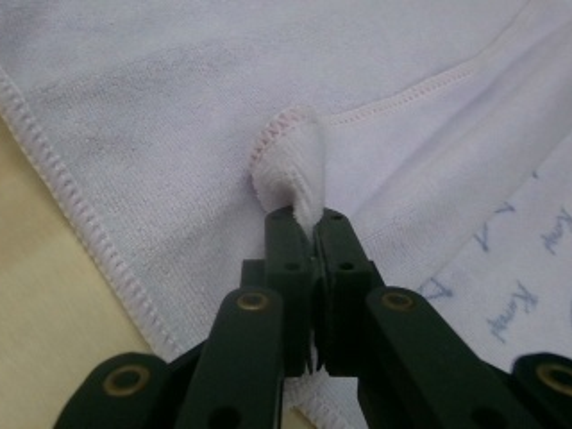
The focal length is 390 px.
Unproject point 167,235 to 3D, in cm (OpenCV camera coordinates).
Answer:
(-3.1, 0.5, 10.0)

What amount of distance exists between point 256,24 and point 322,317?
13.1cm

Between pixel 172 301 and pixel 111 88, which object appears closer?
pixel 172 301

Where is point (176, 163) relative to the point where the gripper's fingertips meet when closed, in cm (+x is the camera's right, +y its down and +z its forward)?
(-3.7, -2.3, 0.2)

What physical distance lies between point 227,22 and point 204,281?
11.2 centimetres

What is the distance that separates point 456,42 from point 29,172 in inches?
8.17

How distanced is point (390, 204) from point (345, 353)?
7.6 centimetres

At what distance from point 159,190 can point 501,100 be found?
0.583 ft

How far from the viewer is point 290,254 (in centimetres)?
8.4

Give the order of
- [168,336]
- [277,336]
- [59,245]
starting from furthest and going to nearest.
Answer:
[59,245], [168,336], [277,336]

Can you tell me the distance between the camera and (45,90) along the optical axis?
125 mm

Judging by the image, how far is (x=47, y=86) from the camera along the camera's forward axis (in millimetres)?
126

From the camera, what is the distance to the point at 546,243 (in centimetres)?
17.9

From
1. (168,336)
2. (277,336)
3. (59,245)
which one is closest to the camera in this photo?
(277,336)

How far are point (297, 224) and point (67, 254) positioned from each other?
0.233 ft

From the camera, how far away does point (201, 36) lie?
0.143 meters

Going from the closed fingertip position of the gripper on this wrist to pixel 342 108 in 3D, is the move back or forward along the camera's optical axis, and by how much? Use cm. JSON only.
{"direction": "forward", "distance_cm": 5.0}

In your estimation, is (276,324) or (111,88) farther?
(111,88)

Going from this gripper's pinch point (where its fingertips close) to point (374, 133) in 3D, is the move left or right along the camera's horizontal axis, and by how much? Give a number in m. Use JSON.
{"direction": "right", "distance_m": 0.033}

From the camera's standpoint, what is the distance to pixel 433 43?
199 millimetres

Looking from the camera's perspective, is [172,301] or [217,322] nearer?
[217,322]

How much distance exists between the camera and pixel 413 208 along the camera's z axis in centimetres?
14.4

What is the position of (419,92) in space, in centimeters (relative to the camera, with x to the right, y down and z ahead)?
(6.1, -5.7, 18.2)

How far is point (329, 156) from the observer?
0.148 metres

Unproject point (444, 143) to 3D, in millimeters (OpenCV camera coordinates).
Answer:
(70, -31, 175)

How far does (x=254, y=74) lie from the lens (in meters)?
0.151

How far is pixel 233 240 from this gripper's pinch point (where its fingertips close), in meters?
0.020
